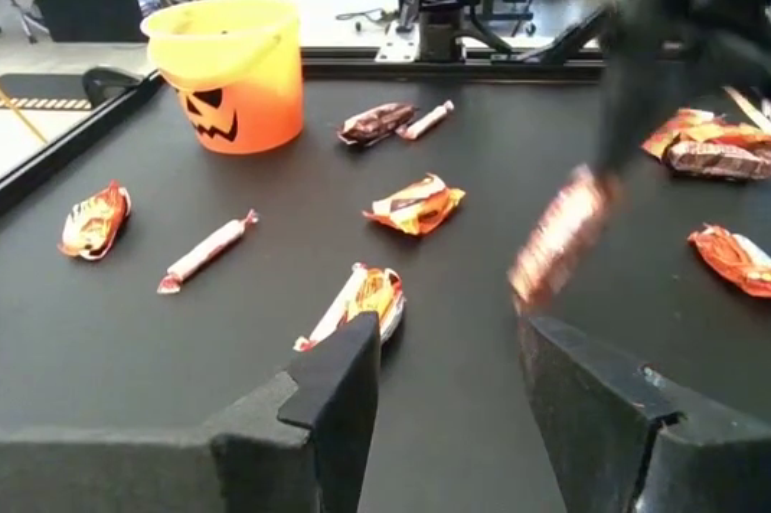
Input: Name the side of the orange-red packet at [417, 209] where the orange packet at [95, 218] isn't, right or left.
Output: Right.
Input: Sweeping across the picture rightward, which of the orange-red packet at [417, 209] or the orange packet at [95, 218] gets touched first?
Output: The orange packet.
